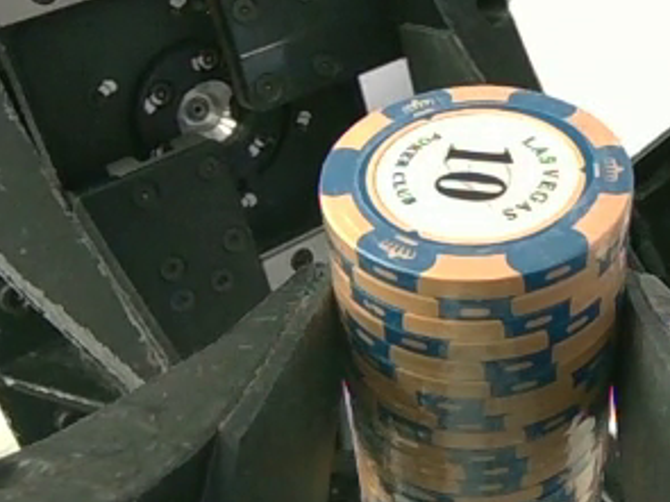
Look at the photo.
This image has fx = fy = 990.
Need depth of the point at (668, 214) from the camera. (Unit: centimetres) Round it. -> 59
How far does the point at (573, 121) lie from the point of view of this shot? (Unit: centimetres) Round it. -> 13
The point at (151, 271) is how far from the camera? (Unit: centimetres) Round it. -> 22
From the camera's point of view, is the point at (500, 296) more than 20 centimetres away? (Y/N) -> N
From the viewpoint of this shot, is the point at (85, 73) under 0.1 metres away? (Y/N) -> N
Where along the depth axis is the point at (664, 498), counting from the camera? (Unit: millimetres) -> 105
